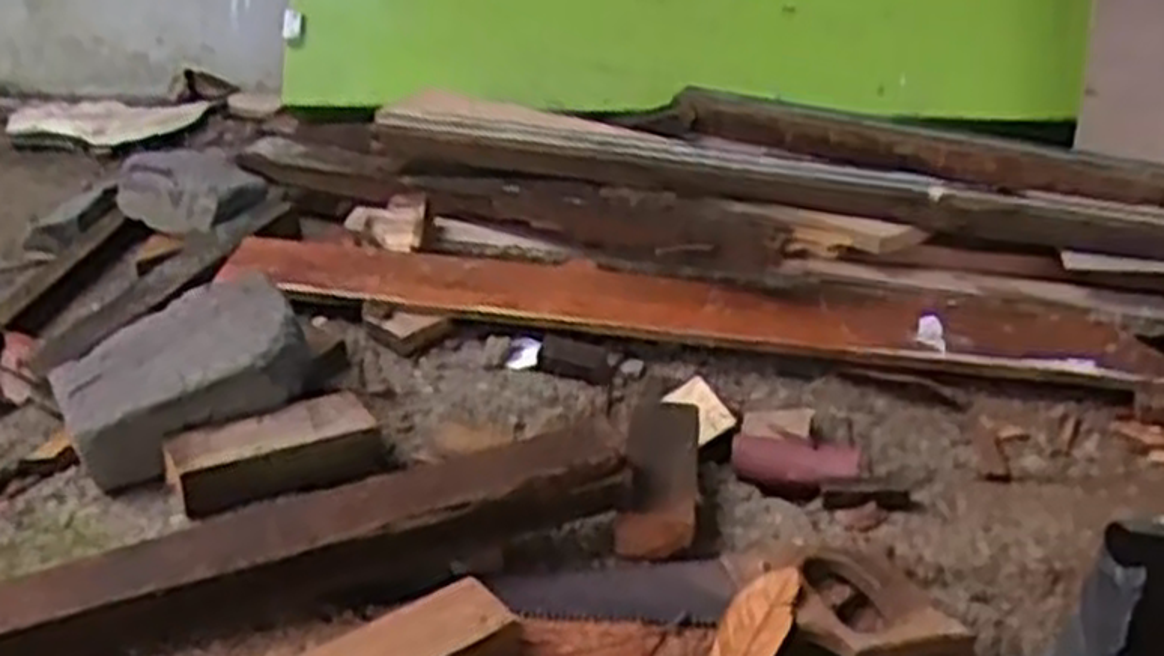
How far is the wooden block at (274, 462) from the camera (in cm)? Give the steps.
Edges: (165, 480), (380, 427)
True size ≈ 17.4 cm
Size in pixels = √((380 - 165)² + (480 - 427)²) = 221 px
Focal length ≈ 1200 px
Depth = focal length · true size / size in pixels = 1200 · 17.4 / 221 = 94.5 cm
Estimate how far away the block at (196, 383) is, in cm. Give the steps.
Edges: (72, 440), (295, 313)
True size ≈ 21.0 cm
Size in pixels = √((295 - 72)² + (440 - 313)²) = 257 px
Depth = focal length · true size / size in pixels = 1200 · 21.0 / 257 = 98.1 cm
